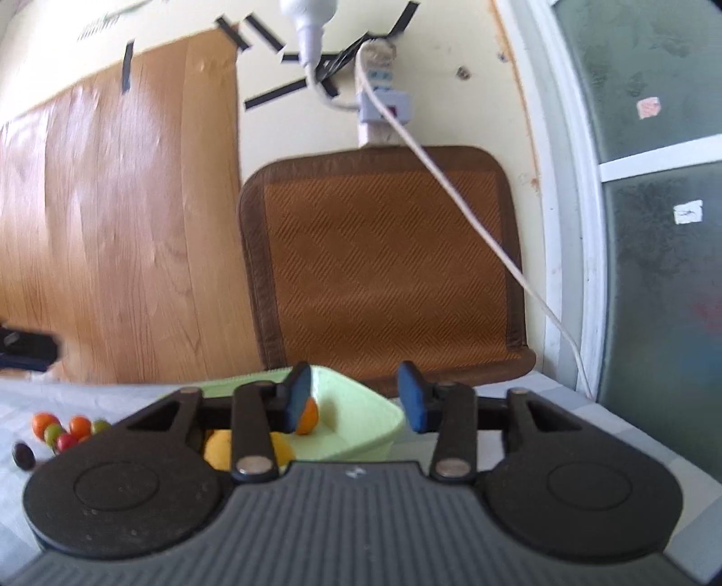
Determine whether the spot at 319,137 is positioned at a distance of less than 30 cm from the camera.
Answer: no
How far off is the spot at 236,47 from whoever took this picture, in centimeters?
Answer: 41.3
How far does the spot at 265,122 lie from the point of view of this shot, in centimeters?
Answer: 43.3
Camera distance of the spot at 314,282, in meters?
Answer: 0.440
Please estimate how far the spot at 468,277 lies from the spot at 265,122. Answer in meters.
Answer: 0.364
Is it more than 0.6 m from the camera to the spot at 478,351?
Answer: no
